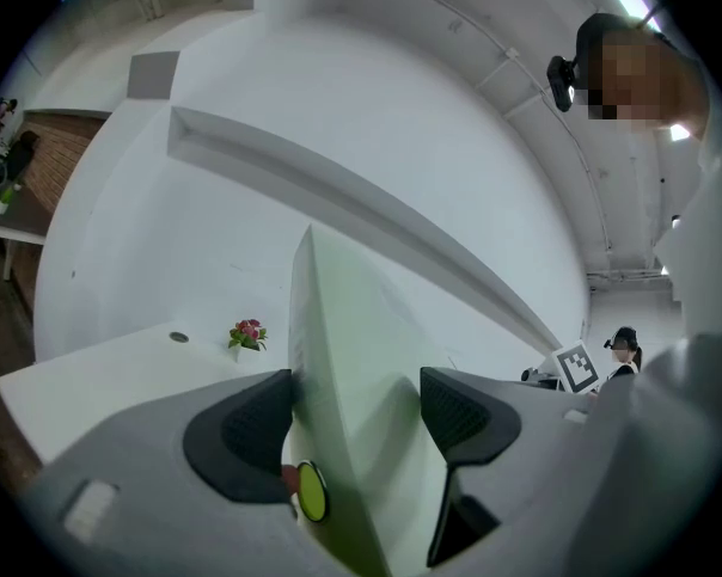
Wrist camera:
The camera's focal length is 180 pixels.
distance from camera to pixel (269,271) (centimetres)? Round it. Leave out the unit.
62
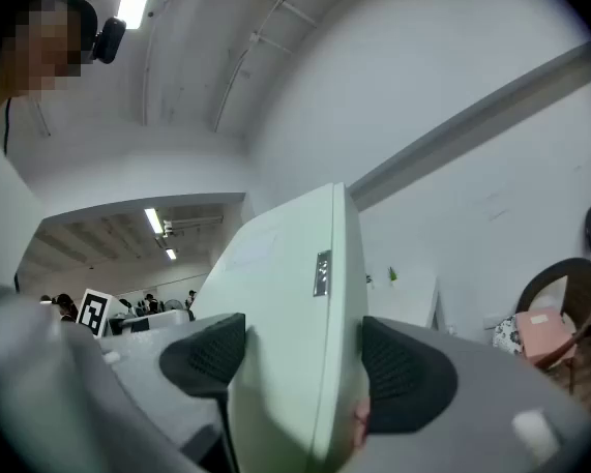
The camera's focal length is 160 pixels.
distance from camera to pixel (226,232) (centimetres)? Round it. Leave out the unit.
381
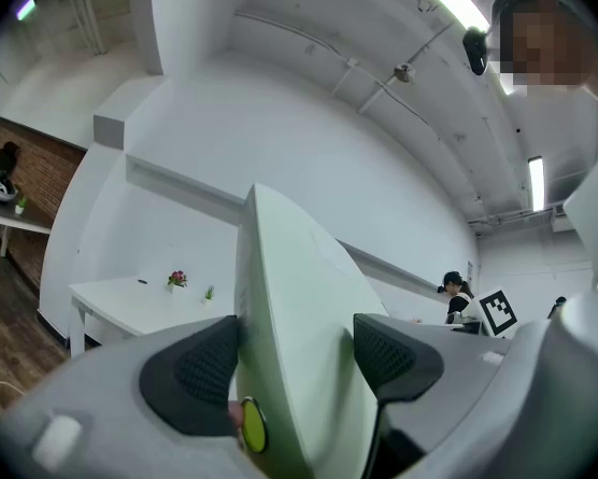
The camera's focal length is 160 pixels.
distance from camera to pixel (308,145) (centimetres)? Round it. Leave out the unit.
130
